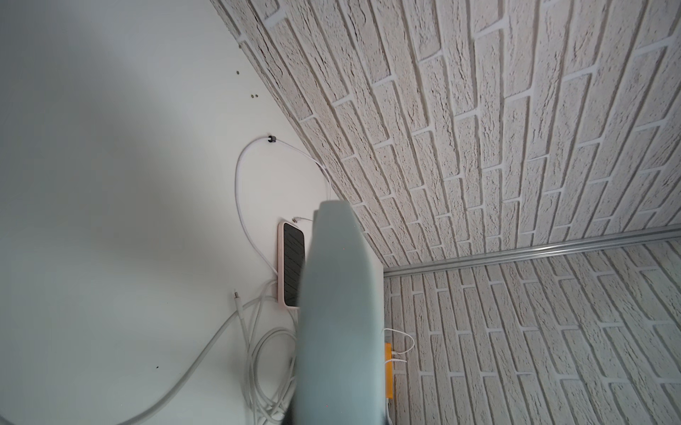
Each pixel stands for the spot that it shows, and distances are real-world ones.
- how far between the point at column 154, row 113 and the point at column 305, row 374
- 35.2 centimetres
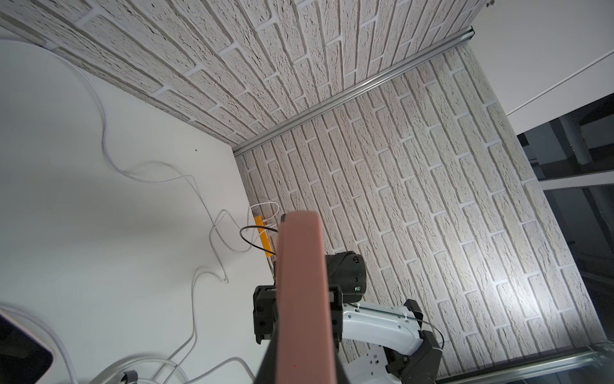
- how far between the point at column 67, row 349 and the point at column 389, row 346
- 44.2 centimetres
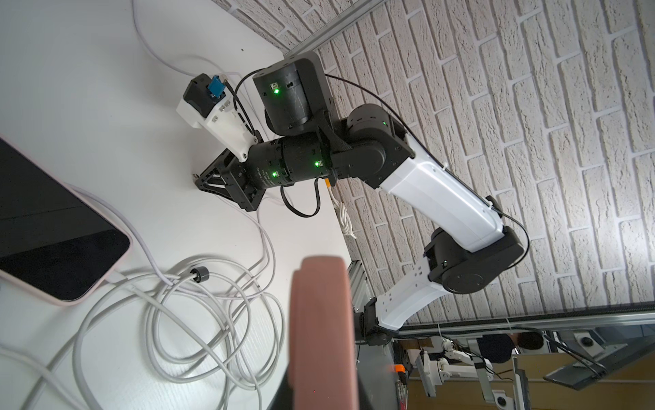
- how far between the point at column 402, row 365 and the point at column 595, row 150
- 87.2 centimetres
